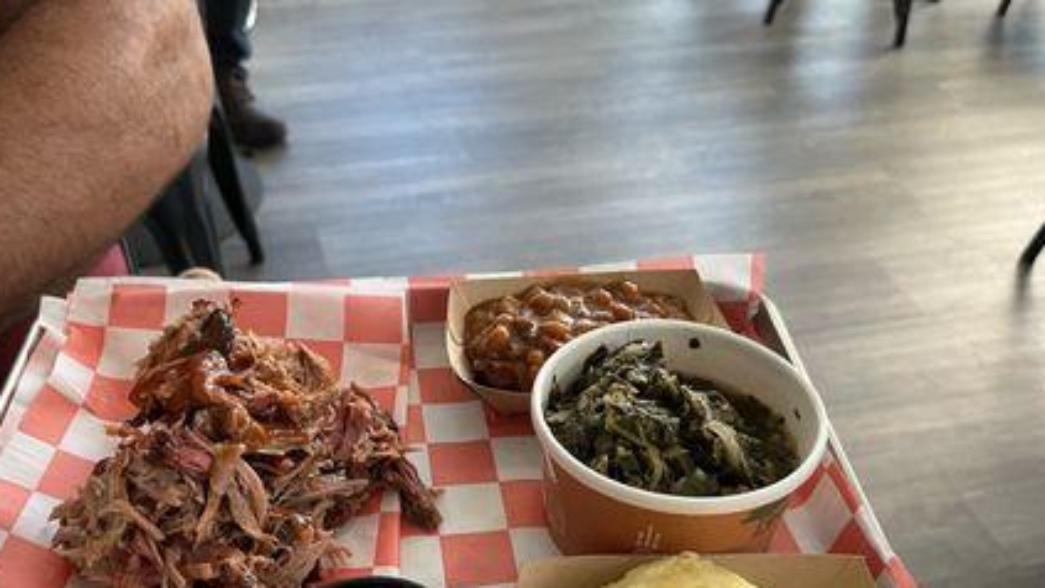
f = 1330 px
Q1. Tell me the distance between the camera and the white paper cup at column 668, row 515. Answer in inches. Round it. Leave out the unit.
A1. 17

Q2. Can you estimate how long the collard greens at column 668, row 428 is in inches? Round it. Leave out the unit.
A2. 3

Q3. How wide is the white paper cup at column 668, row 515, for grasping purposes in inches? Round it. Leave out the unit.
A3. 4

